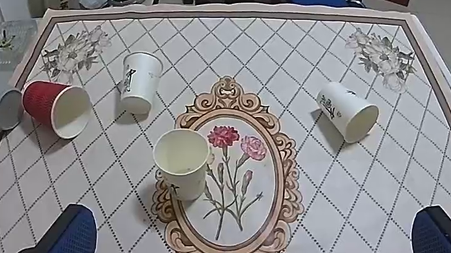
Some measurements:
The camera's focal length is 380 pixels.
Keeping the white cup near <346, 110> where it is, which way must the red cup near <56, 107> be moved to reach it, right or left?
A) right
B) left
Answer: A
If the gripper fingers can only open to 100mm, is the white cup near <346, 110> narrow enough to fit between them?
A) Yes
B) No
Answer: A
